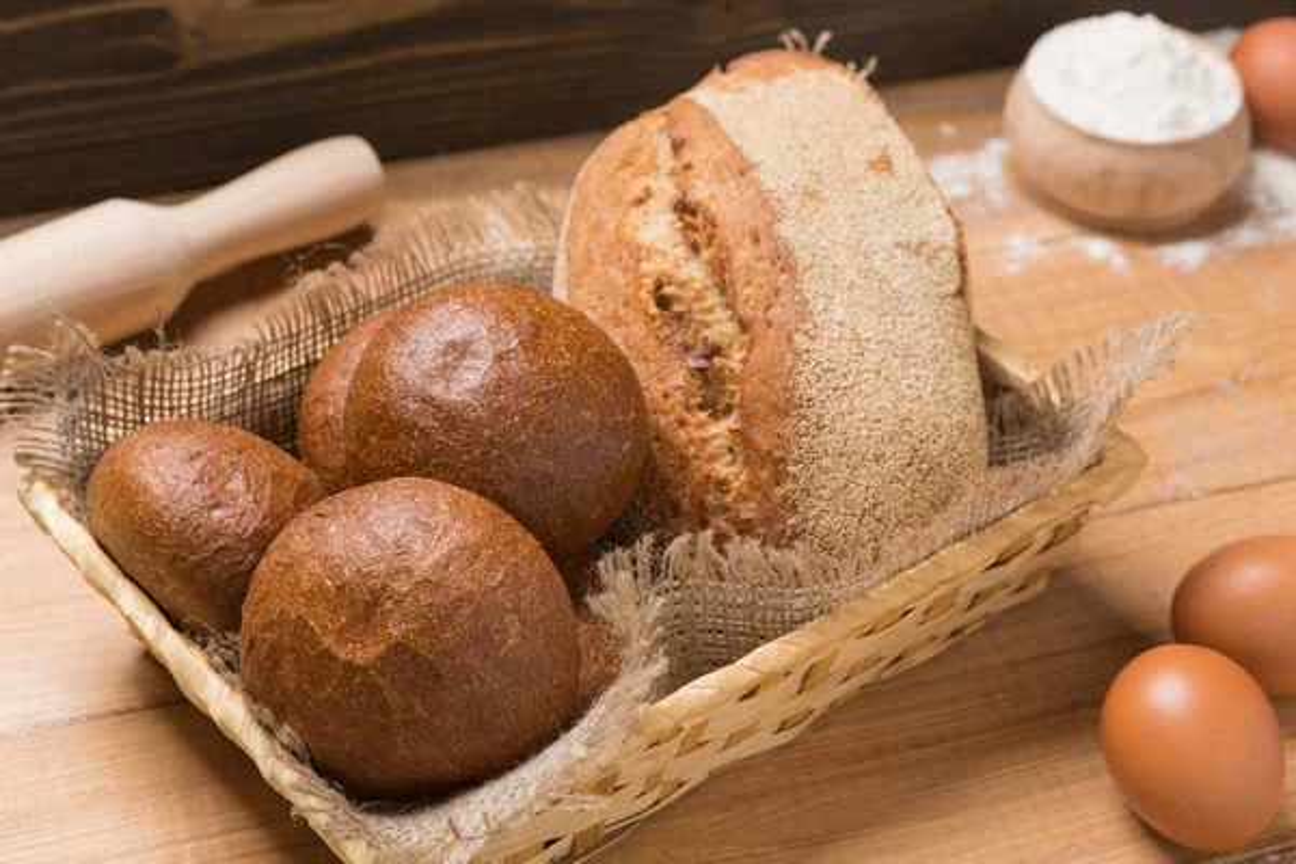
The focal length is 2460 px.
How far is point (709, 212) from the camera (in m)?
0.701
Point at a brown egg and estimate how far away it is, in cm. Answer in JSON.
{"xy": [1195, 746], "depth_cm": 65.0}
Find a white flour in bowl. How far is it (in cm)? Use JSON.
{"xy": [1132, 78], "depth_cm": 87.7}
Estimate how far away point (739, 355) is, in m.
0.684
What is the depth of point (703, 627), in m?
0.660
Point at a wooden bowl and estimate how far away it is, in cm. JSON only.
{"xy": [1122, 167], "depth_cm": 87.0}
